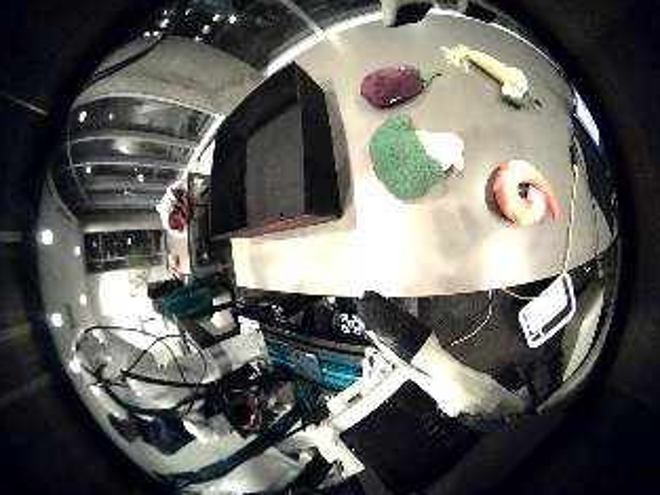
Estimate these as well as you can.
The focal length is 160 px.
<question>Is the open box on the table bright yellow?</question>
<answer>No, the open box on the table is black.</answer>
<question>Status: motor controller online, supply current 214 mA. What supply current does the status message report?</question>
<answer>214 mA</answer>
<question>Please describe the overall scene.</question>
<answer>A fisheye view shows a pale table holding an open black box and several food-like items, including an eggplant and a piece resembling broccoli. Cables and assorted equipment occupy the area beside the table, and ceiling lights are visible in the background.</answer>
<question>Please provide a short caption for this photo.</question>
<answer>Fisheye view of a robotics workspace</answer>
<question>distance from camera to pixel (239, 272)? Tell me briefly.</question>
<answer>59.3cm.</answer>
